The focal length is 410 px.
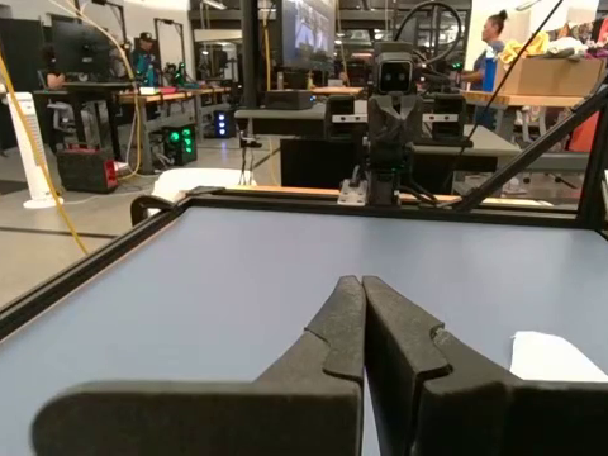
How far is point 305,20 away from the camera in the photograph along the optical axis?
1.247 m

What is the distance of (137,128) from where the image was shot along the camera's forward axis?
4.486 metres

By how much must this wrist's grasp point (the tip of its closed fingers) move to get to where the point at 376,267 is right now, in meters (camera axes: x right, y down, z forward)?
(0.083, 0.034, 0.440)

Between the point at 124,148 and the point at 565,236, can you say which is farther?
the point at 124,148

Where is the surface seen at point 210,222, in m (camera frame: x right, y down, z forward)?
(-0.161, -0.010, 0.723)

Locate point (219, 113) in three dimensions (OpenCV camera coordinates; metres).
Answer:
(-1.087, -1.486, 5.393)

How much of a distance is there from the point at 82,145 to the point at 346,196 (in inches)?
171.13

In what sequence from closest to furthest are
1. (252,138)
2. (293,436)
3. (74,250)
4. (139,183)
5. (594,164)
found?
(293,436)
(594,164)
(252,138)
(74,250)
(139,183)

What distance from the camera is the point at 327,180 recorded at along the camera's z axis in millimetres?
1354

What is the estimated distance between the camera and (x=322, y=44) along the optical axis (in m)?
1.433

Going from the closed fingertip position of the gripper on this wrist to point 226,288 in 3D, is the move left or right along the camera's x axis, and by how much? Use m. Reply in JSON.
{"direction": "left", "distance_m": 0.109}

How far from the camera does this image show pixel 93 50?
418.3 centimetres

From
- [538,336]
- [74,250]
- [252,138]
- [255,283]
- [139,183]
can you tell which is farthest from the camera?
[139,183]

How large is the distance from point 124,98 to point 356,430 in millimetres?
4849

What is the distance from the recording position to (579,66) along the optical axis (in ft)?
6.553

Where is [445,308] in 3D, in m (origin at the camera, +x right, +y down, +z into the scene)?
(0.159, 0.091, 0.453)

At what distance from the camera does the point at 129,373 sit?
359 millimetres

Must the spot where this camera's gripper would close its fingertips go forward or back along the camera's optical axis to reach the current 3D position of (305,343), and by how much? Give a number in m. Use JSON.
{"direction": "back", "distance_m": 0.039}

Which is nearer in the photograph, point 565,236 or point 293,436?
point 293,436

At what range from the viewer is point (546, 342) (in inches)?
14.99

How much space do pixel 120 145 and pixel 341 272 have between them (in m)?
4.712

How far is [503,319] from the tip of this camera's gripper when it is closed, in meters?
0.387

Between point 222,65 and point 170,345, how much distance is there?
535.8cm

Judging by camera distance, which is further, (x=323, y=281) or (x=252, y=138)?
(x=252, y=138)

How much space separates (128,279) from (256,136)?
785 mm

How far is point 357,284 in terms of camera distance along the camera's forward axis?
3.93 inches

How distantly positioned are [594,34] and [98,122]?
436.1 centimetres
